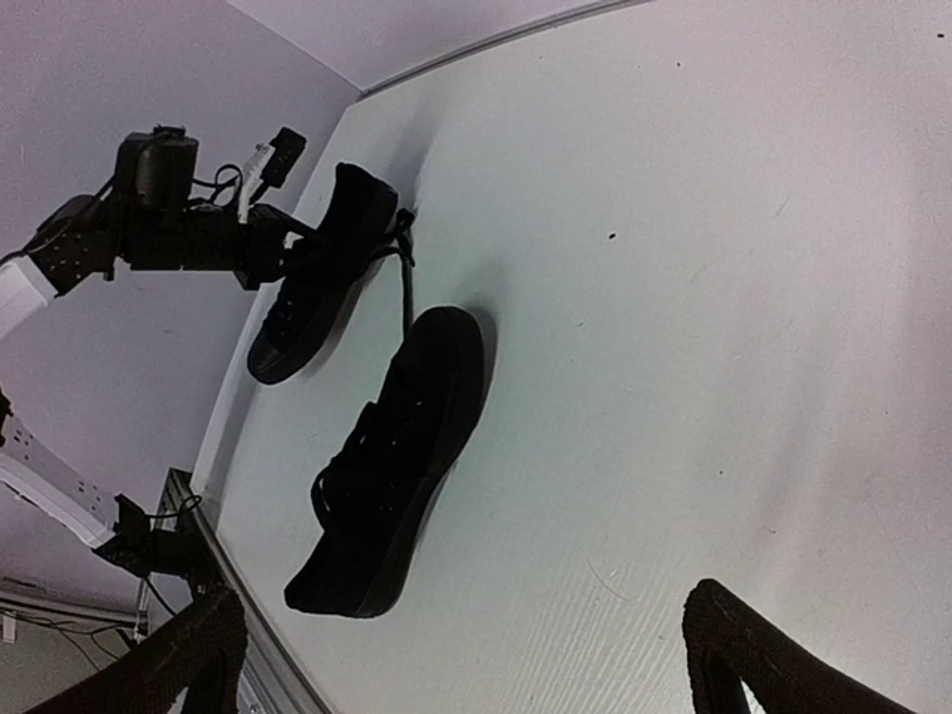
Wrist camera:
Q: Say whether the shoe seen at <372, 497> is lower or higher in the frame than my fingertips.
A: The shoe seen at <372, 497> is higher in the frame.
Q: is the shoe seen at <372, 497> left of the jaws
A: Yes.
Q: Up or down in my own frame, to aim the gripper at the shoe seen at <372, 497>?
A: It's down.
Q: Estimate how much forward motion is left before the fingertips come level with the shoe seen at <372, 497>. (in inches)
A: The shoe seen at <372, 497> is 8.3 inches ahead.
